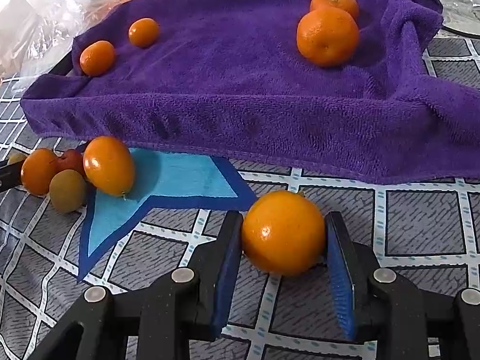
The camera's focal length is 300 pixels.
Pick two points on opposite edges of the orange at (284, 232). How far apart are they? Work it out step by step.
Real span ≈ 3.3 cm
Endpoints: (284, 190), (284, 276)
Apparent span = 276 - 190 = 86 px
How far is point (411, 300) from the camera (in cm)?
6.5
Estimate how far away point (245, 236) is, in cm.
10.5
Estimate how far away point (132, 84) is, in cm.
22.7
